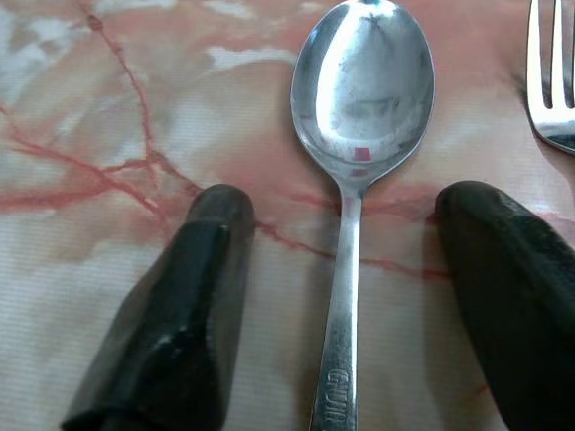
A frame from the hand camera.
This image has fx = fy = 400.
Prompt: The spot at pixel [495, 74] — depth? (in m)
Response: 0.126 metres

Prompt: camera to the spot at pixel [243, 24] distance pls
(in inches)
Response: 5.9 inches

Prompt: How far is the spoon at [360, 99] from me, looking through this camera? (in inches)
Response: 4.5 inches

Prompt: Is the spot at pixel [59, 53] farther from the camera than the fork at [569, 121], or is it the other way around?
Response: the spot at pixel [59, 53]

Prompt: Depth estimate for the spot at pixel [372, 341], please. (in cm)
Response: 9.2 centimetres

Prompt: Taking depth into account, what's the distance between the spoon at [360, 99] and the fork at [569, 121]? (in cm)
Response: 6.0 centimetres

